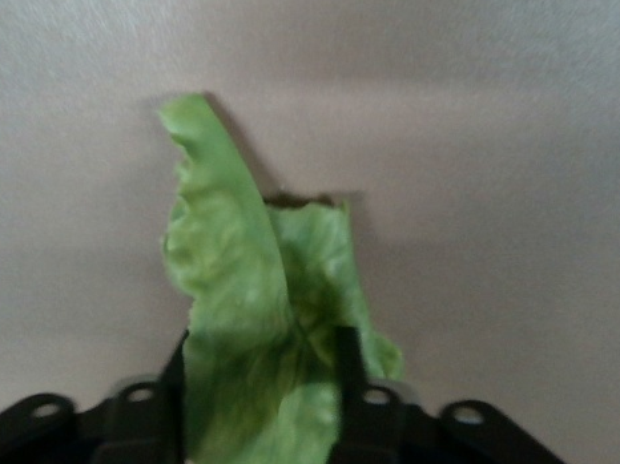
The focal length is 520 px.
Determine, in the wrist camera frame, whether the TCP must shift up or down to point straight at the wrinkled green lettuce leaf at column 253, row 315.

up

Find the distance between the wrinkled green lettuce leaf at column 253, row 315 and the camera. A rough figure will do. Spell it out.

fifteen centimetres

